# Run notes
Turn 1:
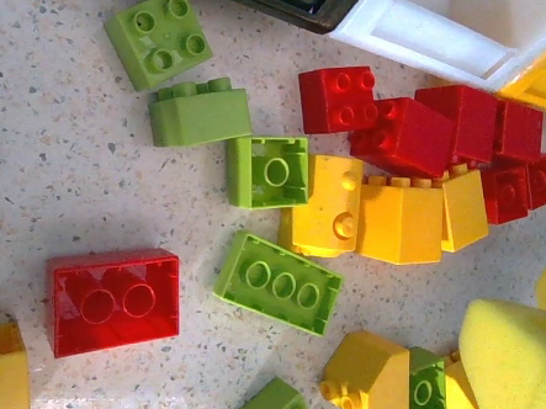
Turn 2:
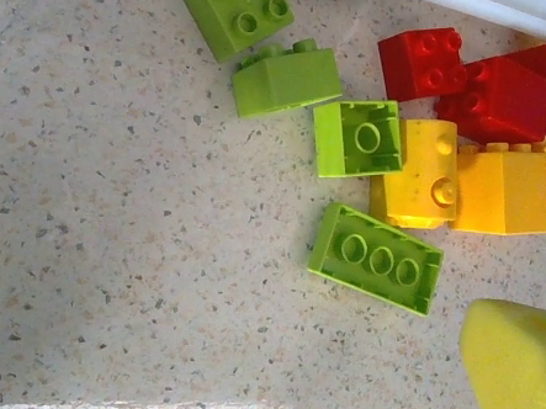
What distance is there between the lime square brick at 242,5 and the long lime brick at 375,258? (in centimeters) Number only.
12.5
